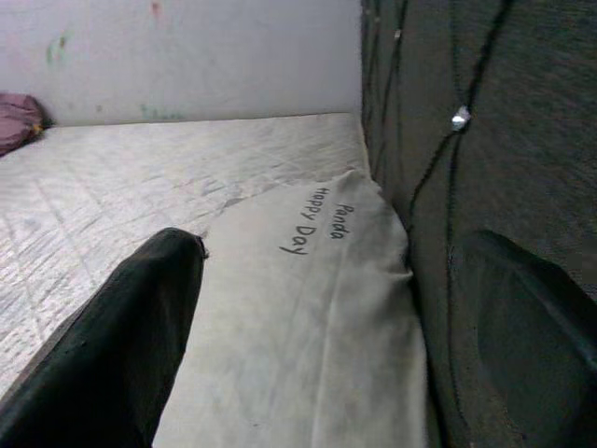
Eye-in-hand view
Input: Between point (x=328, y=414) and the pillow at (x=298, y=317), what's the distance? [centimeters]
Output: around 9.0 cm
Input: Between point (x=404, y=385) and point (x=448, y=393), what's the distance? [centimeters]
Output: around 3.6 cm
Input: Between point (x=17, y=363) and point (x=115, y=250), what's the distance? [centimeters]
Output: around 26.9 cm
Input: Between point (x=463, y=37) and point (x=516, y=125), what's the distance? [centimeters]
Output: around 10.8 cm
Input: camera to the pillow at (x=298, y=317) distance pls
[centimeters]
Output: around 35.1 cm
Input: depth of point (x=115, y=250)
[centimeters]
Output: around 77.8 cm
